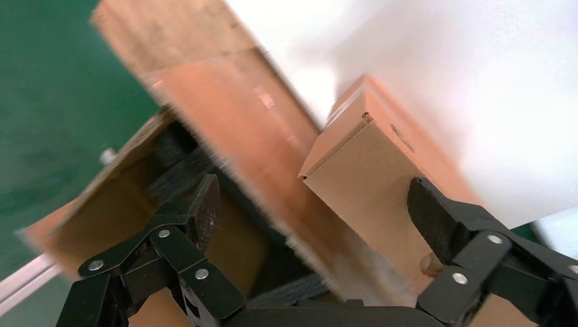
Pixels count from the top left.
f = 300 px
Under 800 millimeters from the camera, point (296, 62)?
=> Yes
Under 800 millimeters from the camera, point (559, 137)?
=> Yes
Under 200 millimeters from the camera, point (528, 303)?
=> Yes
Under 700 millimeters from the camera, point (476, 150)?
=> Yes
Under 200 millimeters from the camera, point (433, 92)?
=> No
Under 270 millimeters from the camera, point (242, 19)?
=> No
